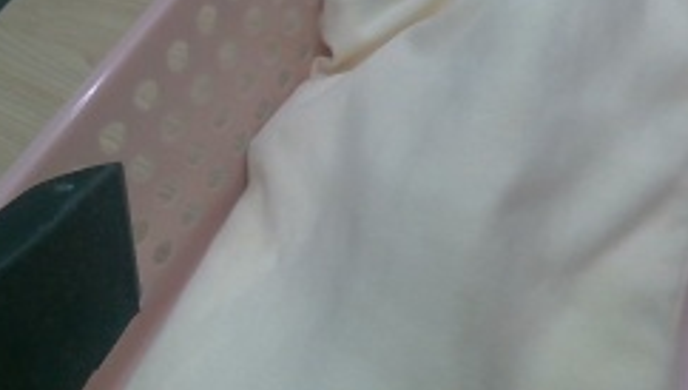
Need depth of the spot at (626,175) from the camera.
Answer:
0.176 m.
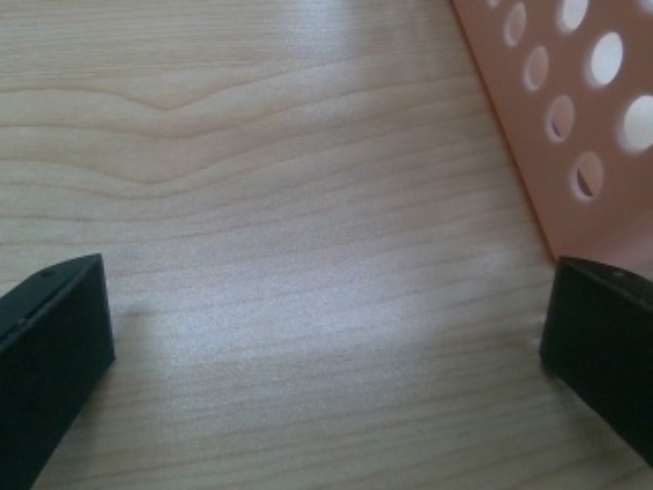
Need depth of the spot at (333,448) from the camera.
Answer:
0.091 m.
